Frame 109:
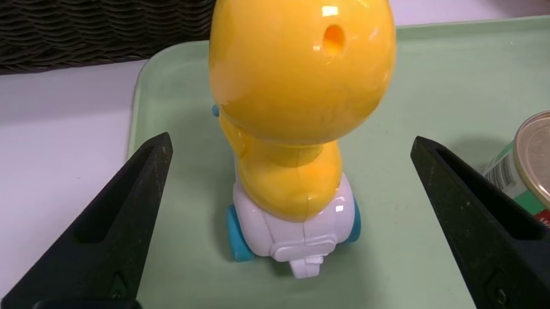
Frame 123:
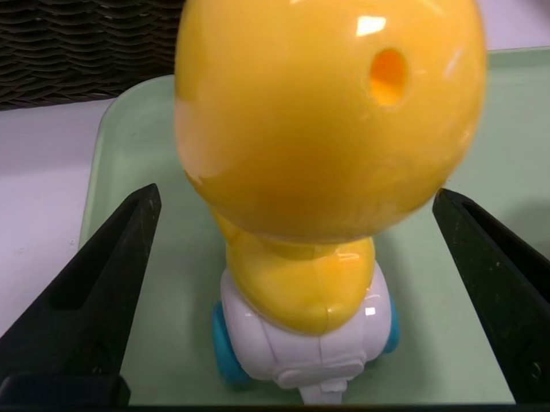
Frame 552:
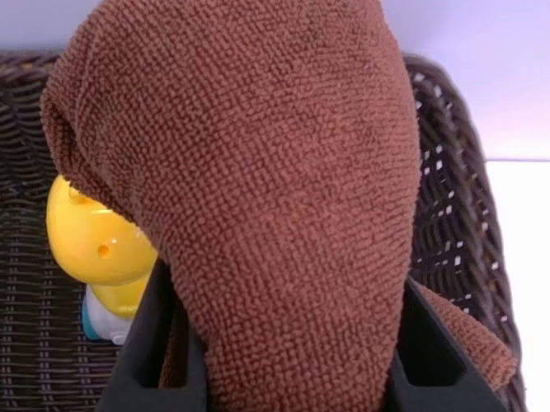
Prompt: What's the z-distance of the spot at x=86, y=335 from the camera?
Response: 26.9 cm

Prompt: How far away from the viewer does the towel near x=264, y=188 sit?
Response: 7.7 cm

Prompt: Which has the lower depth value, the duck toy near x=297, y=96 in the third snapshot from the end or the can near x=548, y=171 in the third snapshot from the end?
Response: the duck toy

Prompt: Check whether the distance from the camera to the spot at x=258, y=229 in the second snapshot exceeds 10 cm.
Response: no

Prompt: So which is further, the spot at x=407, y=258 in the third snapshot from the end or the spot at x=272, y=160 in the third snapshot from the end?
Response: the spot at x=407, y=258 in the third snapshot from the end

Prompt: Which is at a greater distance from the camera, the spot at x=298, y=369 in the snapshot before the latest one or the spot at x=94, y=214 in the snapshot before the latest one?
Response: the spot at x=94, y=214 in the snapshot before the latest one

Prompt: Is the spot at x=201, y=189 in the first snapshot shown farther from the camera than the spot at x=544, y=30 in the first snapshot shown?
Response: no

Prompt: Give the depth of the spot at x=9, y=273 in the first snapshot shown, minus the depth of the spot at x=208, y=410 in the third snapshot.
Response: 7.0 cm

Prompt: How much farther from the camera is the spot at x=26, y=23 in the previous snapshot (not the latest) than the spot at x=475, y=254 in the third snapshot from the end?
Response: 6.5 cm

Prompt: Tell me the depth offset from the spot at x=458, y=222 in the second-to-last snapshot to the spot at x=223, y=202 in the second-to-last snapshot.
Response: -4.5 cm

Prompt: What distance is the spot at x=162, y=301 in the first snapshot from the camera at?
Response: 13.9 cm

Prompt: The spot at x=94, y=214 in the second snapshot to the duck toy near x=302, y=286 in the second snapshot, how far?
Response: 10.5 cm

